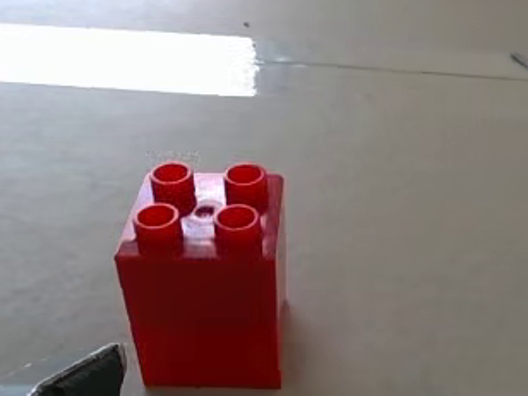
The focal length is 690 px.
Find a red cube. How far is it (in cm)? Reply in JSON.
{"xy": [203, 280], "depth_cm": 13.6}
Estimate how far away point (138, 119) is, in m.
0.243
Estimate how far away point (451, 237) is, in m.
0.189
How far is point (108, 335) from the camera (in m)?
0.163
